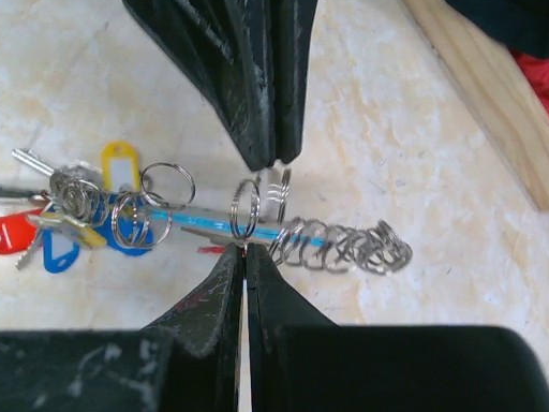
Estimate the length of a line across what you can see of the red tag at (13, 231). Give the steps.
Real size: about 2.2 cm
Edge pixels: (10, 215), (18, 251)
Size in pixels = sqrt((18 - 10)^2 + (251 - 215)^2) = 37 px
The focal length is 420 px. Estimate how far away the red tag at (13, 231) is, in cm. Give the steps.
Distance from the camera = focal length * real size / size in pixels = 420 * 2.2 / 37 = 25.0 cm
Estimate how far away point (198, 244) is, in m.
0.28
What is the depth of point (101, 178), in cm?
26.3
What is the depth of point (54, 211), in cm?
24.5
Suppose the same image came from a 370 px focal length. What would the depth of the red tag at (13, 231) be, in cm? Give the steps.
Distance from the camera = focal length * real size / size in pixels = 370 * 2.2 / 37 = 22.0 cm
